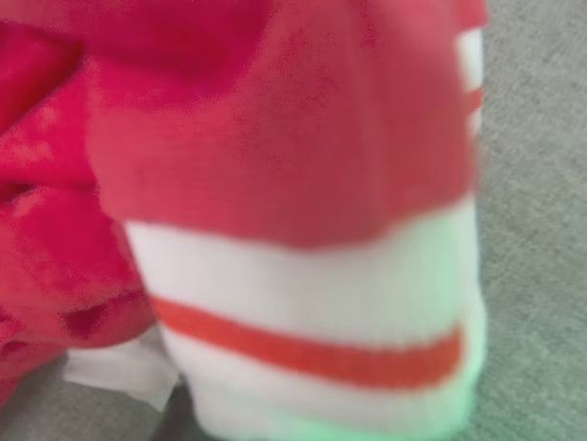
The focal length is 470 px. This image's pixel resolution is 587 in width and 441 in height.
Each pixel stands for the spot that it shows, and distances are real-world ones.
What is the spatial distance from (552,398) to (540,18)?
96 mm

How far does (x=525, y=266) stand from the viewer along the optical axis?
0.338 ft

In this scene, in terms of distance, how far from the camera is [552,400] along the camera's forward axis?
0.305 ft

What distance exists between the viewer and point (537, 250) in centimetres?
10.4

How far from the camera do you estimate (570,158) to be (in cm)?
11.4

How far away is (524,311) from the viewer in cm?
9.9

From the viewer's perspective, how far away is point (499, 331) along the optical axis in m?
0.10

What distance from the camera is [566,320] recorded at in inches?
3.89

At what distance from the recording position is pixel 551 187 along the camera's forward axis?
111 millimetres

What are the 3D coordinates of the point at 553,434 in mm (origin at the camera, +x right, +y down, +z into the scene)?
(48, 40, 91)

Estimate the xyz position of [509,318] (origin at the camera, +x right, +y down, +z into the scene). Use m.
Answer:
(0.043, 0.020, 0.099)

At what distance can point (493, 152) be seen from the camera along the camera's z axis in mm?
114

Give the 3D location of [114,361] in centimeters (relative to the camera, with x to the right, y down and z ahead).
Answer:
(-3.6, 2.9, 9.1)
